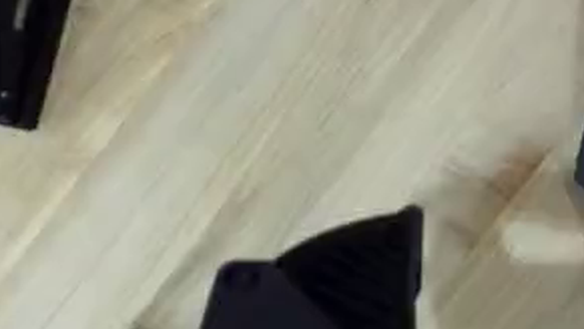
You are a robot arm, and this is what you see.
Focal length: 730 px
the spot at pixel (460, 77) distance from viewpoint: 17 inches
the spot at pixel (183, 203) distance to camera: 19 inches
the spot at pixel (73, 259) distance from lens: 20 inches
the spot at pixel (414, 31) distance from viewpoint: 17 inches
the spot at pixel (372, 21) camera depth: 18 inches
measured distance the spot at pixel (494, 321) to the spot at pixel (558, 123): 5 inches
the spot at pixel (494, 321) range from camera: 16 inches
